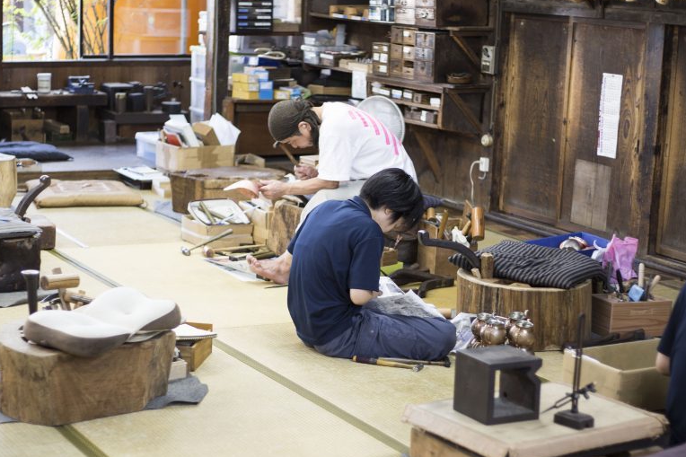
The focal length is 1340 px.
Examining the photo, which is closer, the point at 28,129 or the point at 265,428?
the point at 265,428

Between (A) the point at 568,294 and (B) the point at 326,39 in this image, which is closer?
(A) the point at 568,294

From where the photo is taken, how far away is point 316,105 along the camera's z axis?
11959 mm

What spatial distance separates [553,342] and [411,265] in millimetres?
1767

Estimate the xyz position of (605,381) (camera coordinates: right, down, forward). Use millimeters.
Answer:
(1071, 623, 5441)

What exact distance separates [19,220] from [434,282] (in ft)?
8.29

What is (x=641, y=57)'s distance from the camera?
8.81 meters

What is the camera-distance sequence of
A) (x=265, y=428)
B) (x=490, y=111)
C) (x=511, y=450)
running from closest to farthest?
(x=511, y=450)
(x=265, y=428)
(x=490, y=111)

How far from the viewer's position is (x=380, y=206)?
6.33 m

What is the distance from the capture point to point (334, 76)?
12253mm

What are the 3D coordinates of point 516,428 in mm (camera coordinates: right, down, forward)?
(612, 705, 4696)

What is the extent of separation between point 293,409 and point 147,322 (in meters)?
0.75

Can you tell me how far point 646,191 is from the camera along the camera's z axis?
8814 millimetres

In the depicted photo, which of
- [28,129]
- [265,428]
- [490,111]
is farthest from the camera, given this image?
[28,129]

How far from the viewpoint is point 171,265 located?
852 centimetres

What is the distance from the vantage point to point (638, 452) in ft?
15.9

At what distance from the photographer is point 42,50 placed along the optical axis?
14.1 meters

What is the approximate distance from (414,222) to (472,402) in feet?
5.87

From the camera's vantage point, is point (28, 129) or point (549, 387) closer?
point (549, 387)

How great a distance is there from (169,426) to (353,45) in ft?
23.1

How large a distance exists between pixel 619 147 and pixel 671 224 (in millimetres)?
679

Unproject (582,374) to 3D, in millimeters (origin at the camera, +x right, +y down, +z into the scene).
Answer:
(1007, 616, 5617)

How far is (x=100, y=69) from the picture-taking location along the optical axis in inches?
566
